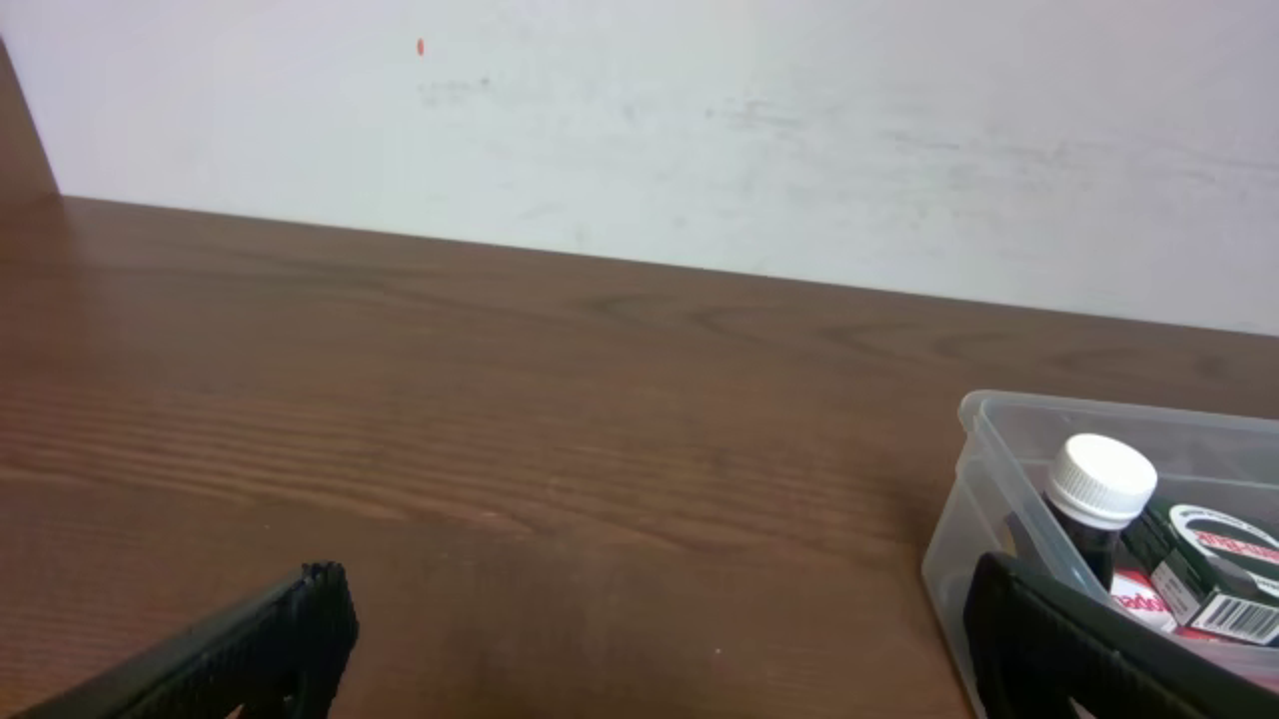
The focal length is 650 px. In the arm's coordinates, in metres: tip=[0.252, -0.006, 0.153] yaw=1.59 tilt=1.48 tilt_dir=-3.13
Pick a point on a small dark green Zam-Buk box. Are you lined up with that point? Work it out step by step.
Small dark green Zam-Buk box: pixel (1206, 552)
Spot straight below the gripper: below the picture
Offset right in the picture ≈ 0.249 m
Offset up in the picture ≈ 0.125 m
Picture right, in the arm's axes = (cos(yaw), sin(yaw)) = (cos(1.59), sin(1.59)) = (-0.019, 1.000)
Picture up, in the arm's axes = (-sin(yaw), cos(yaw)) = (-1.000, -0.019)
Move = offset right * picture right + offset up * picture up = 0.249 * (-0.019, 1.000) + 0.125 * (-1.000, -0.019) = (-0.130, 0.247) m
Target = tip + move = (0.252, -0.006) + (-0.130, 0.247) = (0.122, 0.241) m
Distance to move = sqrt((-0.130)^2 + 0.247^2) = 0.279 m
Lined up (within 0.02 m)? 0.279 >= 0.02, so no
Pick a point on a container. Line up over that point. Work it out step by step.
Container: pixel (1210, 450)
Spot straight below the gripper: below the picture
Offset right in the picture ≈ 0.273 m
Offset up in the picture ≈ 0.169 m
Picture right, in the arm's axes = (cos(yaw), sin(yaw)) = (cos(1.59), sin(1.59)) = (-0.019, 1.000)
Picture up, in the arm's axes = (-sin(yaw), cos(yaw)) = (-1.000, -0.019)
Move = offset right * picture right + offset up * picture up = 0.273 * (-0.019, 1.000) + 0.169 * (-1.000, -0.019) = (-0.174, 0.270) m
Target = tip + move = (0.252, -0.006) + (-0.174, 0.270) = (0.078, 0.264) m
Distance to move = sqrt((-0.174)^2 + 0.270^2) = 0.321 m
Lined up already (within 0.02 m)? 0.321 >= 0.02, so no
